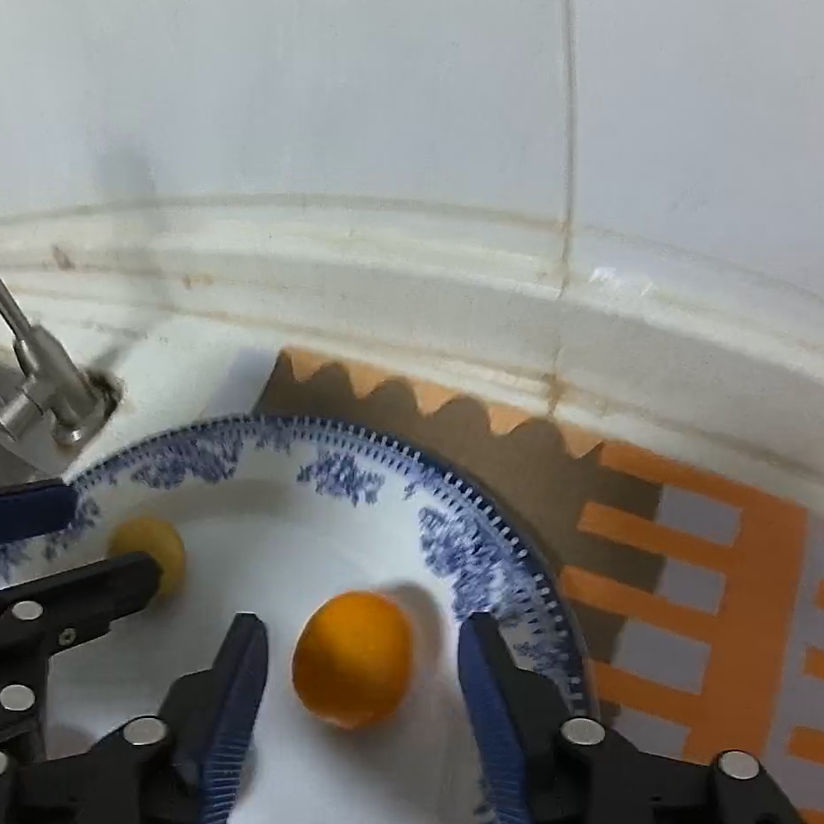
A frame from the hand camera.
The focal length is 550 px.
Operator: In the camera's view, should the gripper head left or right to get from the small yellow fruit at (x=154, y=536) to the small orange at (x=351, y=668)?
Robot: right
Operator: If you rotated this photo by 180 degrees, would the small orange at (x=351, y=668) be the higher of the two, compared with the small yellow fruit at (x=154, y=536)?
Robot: yes
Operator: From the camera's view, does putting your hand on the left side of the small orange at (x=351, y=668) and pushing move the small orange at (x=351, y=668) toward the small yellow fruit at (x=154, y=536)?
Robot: no
